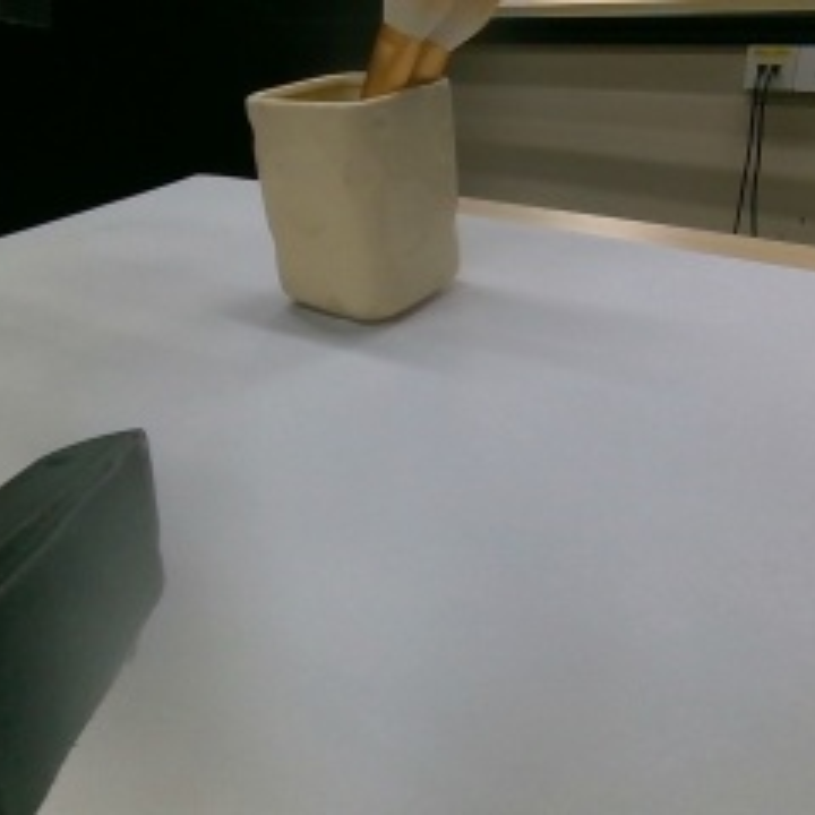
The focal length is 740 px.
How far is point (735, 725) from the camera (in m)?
0.175
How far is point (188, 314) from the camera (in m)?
0.409
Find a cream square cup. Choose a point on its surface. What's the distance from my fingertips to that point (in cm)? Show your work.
Where the fingertips would meet: at (505, 449), depth ≈ 11.2 cm
Cream square cup: at (354, 157), depth ≈ 33.0 cm
Forward = object depth - fingertip depth = 33.0 - 11.2 = 21.8 cm
Right of the fingertips ≈ -5.0 cm
Down from the fingertips ≈ -11.8 cm
Straight-line distance = √(forward² + right² + down²) = √(21.8² + (-5.0)² + (-11.8)²) = 25.3 cm
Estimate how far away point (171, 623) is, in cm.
21.5
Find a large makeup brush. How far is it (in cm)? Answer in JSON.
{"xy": [402, 59], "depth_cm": 34.7}
